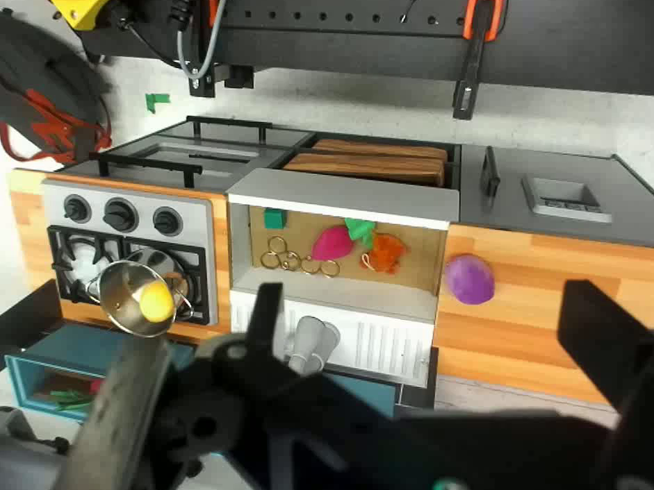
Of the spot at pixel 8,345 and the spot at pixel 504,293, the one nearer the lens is the spot at pixel 504,293.
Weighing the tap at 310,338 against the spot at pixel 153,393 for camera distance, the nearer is the spot at pixel 153,393.
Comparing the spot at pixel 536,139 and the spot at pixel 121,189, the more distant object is the spot at pixel 536,139.
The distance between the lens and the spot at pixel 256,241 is 90.5 centimetres.
